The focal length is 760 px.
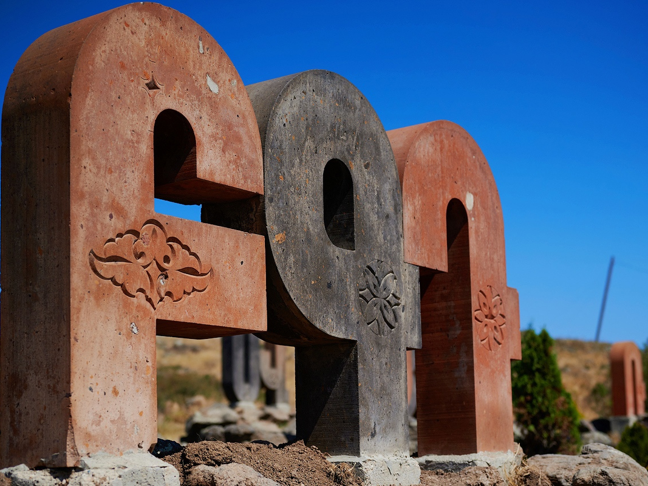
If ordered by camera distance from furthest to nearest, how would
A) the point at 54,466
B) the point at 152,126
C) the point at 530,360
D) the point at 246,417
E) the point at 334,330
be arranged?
the point at 246,417 → the point at 530,360 → the point at 334,330 → the point at 152,126 → the point at 54,466

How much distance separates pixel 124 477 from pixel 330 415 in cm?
199

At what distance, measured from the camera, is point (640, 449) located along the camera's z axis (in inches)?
522

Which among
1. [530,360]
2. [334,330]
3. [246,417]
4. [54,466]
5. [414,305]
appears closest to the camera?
[54,466]

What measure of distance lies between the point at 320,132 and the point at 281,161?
1.72 feet

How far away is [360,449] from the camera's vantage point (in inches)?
204

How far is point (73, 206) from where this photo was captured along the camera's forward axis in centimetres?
364

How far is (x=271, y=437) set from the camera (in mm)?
13951

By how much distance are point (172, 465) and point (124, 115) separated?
1.85 meters

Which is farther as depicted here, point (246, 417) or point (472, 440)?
point (246, 417)

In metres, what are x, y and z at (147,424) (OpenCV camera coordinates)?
(-0.89, 0.92, 3.87)

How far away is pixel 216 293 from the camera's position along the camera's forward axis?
14.5 ft

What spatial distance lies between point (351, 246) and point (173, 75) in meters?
1.89

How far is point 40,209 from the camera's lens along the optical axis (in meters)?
3.77

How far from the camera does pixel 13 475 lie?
11.8 feet

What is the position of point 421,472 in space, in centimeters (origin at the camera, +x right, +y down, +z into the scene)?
(82, 193, 639)

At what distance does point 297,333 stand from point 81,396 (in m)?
1.87

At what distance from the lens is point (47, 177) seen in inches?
148

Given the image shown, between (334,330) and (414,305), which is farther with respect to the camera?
(414,305)

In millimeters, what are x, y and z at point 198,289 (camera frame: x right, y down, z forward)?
(-703, 261, 4296)

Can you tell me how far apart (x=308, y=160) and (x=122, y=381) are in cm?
211

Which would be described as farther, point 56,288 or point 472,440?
point 472,440

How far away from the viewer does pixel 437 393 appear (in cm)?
683
